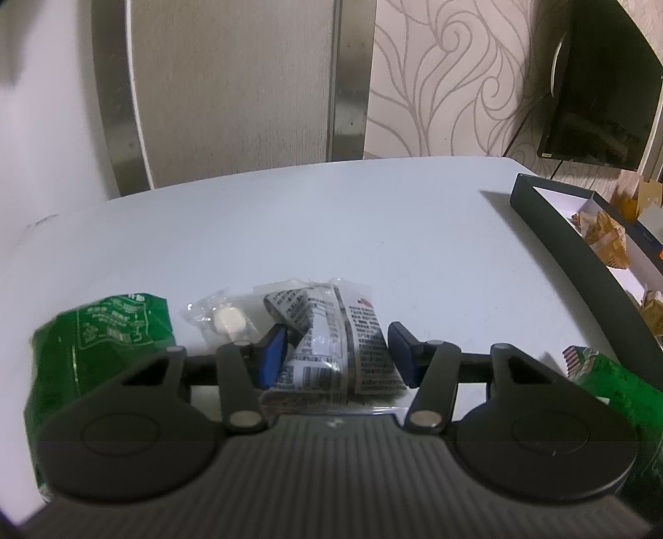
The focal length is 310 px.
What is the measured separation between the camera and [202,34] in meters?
0.281

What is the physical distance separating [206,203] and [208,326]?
0.163m

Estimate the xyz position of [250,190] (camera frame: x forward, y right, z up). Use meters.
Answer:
(0.315, -0.093, 0.070)

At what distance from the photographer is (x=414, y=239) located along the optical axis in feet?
0.871

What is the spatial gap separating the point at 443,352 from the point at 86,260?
292mm

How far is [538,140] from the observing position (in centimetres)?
63.9

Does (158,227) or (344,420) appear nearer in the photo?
(344,420)

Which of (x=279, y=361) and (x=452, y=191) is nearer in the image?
(x=279, y=361)

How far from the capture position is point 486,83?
0.499 m

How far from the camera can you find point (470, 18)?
40.0cm

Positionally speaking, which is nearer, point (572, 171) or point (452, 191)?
point (452, 191)

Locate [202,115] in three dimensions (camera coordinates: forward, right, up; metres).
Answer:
(0.351, -0.179, 0.188)

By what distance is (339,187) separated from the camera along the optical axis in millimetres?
328

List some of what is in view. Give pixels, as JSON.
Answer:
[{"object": "clear printed packet", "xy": [332, 344]}]

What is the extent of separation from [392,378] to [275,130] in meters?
0.377

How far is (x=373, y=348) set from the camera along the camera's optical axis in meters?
0.128

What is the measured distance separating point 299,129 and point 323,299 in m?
0.343

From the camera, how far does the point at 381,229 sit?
27.1 centimetres
